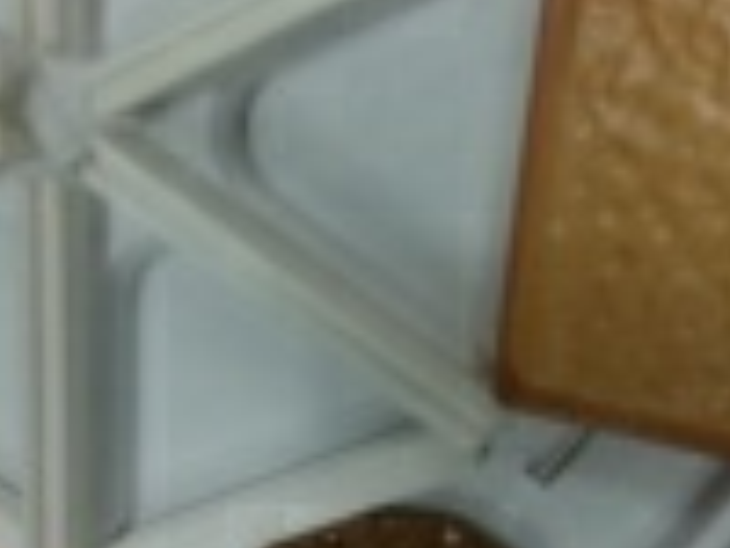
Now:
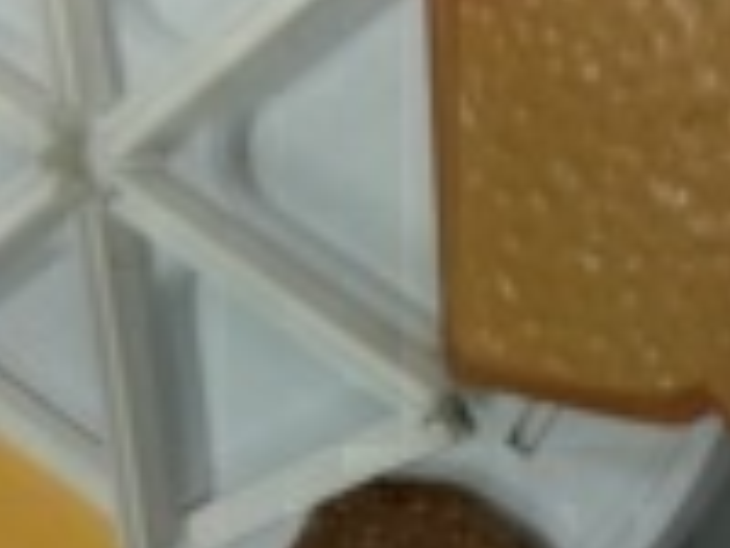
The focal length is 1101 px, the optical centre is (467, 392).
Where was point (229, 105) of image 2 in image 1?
[245, 68]
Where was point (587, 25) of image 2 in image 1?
out of view
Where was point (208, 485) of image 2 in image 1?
[130, 513]
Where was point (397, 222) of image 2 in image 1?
[437, 224]
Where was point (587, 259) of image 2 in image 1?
[707, 290]
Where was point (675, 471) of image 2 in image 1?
out of view
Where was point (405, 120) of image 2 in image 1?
[465, 110]
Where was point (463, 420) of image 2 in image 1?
[485, 447]
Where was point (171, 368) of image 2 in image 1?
[106, 374]
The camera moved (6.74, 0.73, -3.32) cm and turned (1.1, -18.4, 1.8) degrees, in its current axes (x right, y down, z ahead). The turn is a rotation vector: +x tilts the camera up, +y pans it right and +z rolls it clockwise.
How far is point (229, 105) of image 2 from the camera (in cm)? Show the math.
Match in image 1: (245, 68)
Lens distortion: small
Corrected for the turn = (245, 68) rotated by (-1.1, 18.4, -1.8) degrees = (593, 97)
Disparity in x = 593 - 229 = 364 px
Pixels from centre = 593 - 467 = 126 px
Depth = (focal length * move right - pixels from centre * move ahead) / disparity = (1101 * 6.74 - 126 * (-3.32)) / 364 = (7420.74 - (-418.32)) / 364 = 7839.06 / 364 = 21.5 cm
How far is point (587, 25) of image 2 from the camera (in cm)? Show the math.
Match in image 1: out of view, so can't triangulate
Estimated depth: about 17.0 cm
